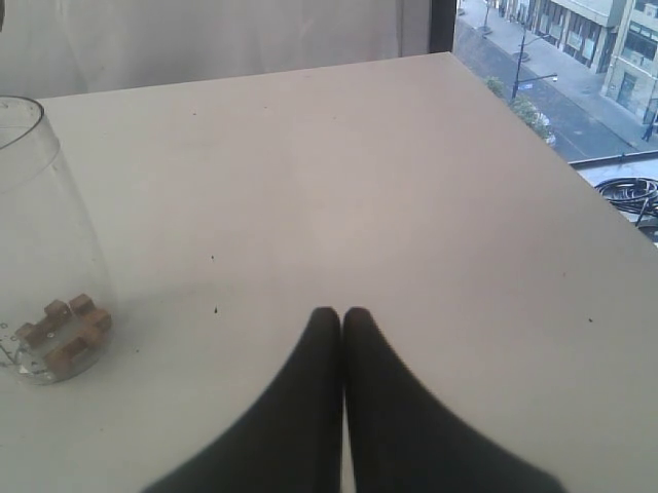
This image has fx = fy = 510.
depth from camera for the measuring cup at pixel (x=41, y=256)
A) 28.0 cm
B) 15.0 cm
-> A
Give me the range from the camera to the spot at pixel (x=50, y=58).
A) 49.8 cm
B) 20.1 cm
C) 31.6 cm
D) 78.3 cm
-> D
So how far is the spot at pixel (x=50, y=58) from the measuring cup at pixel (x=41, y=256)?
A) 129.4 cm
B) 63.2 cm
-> B
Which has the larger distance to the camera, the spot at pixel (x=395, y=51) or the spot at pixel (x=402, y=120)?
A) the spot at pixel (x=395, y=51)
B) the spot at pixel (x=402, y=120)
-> A
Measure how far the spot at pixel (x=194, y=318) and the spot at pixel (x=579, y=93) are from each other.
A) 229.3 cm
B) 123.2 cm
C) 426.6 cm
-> A
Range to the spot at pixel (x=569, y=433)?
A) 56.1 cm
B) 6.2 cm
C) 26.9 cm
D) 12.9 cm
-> C
